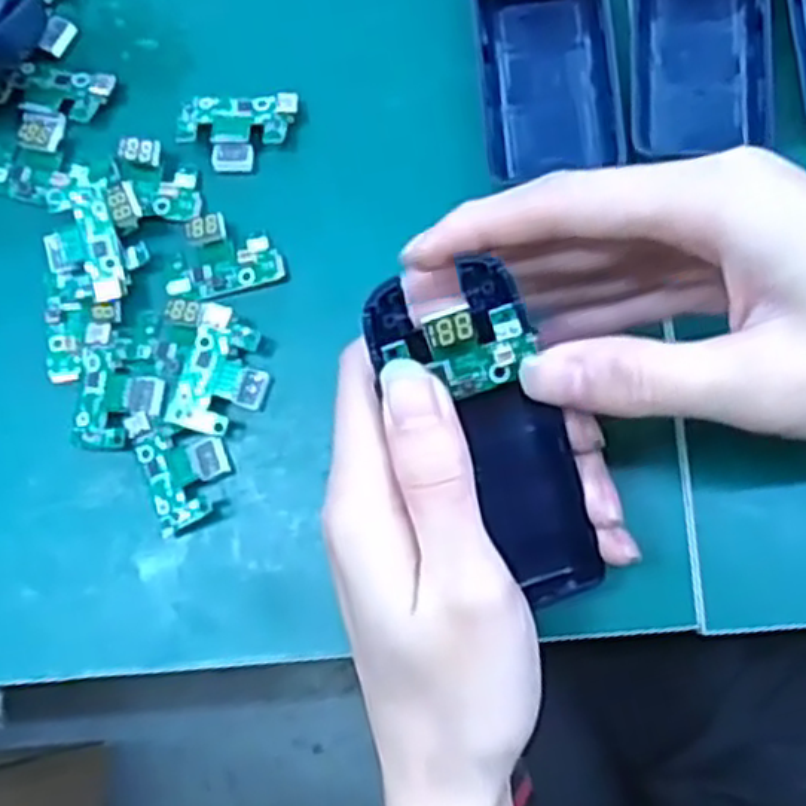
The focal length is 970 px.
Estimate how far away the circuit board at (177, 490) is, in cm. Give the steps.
Edge pixels: (151, 431), (186, 531)
True size ≈ 3.4 cm
Size in the image = sqrt((186 - 151)^2 + (531 - 431)^2) = 106 px
Distance = focal length * true size / size in the image = 970 * 3.4 / 106 = 31.1 cm
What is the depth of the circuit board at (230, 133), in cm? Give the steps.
Edge pixels: (176, 127), (296, 120)
True size ≈ 4.1 cm
Size in the image = sqrt((296 - 176)^2 + (127 - 120)^2) = 120 px
Distance = focal length * true size / size in the image = 970 * 4.1 / 120 = 33.1 cm
